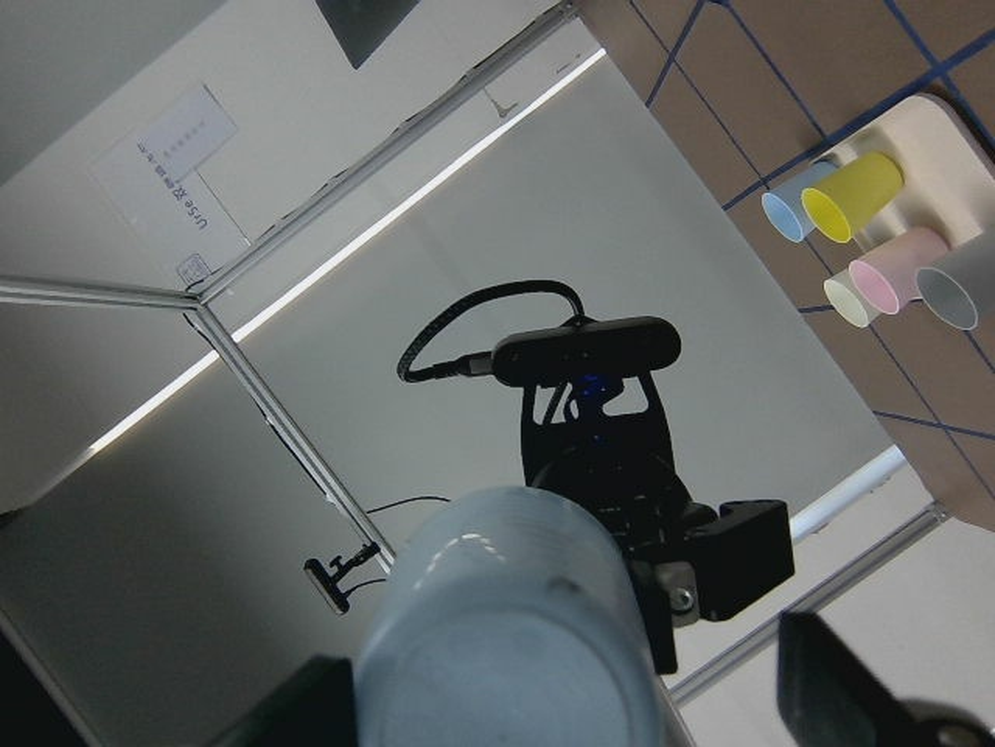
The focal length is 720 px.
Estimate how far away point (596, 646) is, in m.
0.141
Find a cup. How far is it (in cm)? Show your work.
Pixel: (841, 203)
Endpoints: (839, 168), (870, 219)
Span in the image = sqrt((870 - 839)^2 + (219 - 168)^2) = 60 px
True span ≈ 6.7 cm
Depth = focal length * true span / span in the image = 720 * 6.7 / 60 = 80.4 cm
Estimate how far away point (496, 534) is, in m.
0.170
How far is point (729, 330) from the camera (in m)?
2.483
